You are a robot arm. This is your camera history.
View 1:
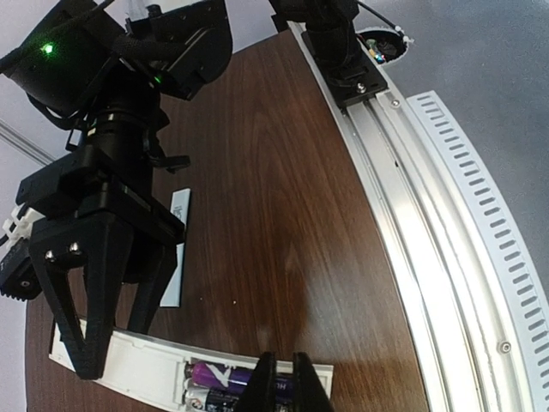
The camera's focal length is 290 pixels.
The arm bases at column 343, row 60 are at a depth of 33 cm.
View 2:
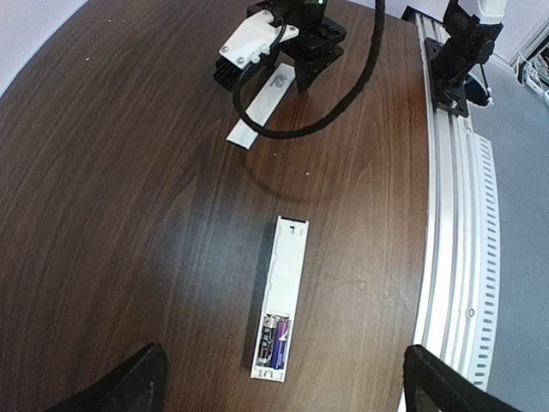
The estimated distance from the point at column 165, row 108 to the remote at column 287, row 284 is 26 cm.
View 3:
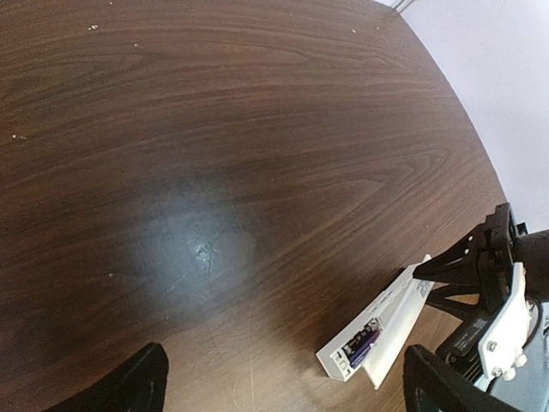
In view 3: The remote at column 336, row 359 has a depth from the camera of 21 cm.
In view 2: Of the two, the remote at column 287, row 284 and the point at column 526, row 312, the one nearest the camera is the remote at column 287, row 284.
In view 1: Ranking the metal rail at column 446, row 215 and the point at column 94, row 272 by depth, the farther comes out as the metal rail at column 446, row 215.
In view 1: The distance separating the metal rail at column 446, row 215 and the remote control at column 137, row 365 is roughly 26 cm.
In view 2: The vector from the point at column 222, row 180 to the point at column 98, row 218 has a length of 15 cm.
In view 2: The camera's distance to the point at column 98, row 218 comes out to 27 cm.
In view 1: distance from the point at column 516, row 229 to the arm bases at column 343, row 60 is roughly 28 cm
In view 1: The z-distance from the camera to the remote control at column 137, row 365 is 10 cm.
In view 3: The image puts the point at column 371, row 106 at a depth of 37 cm.
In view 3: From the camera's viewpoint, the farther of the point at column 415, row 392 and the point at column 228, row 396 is the point at column 228, row 396.
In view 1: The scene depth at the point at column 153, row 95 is 19 cm.
